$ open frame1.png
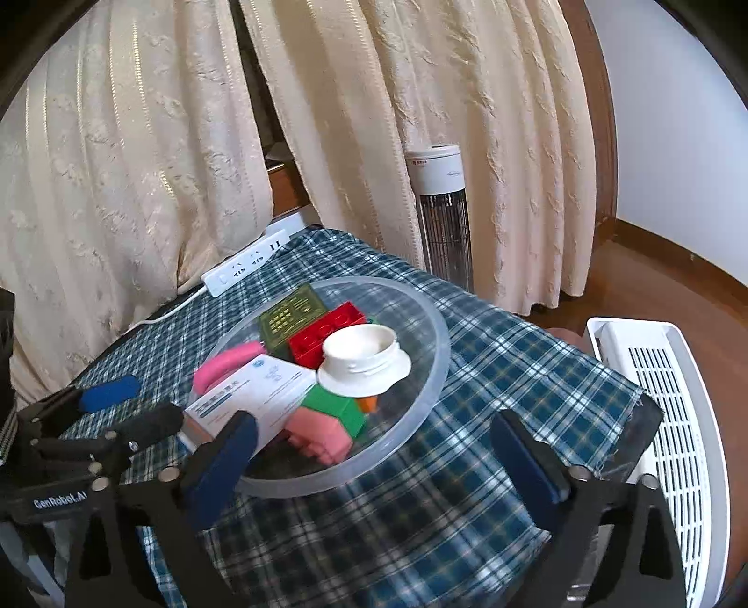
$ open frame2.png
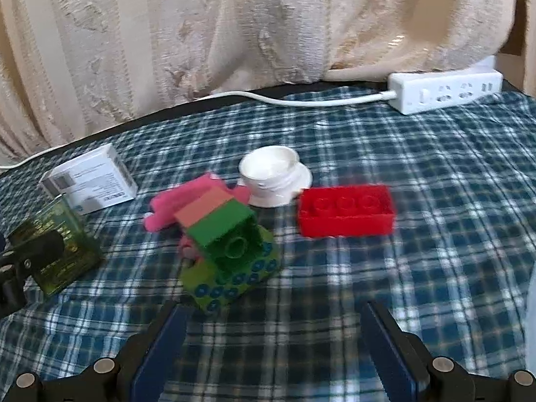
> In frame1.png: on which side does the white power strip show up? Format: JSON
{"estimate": "left"}
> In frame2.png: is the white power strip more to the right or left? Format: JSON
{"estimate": "right"}
